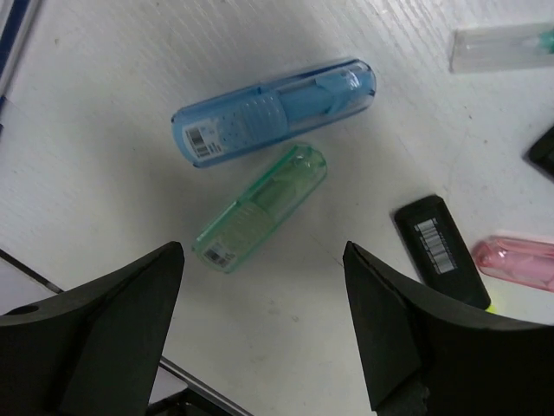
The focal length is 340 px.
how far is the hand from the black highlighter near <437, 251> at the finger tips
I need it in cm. 9 centimetres
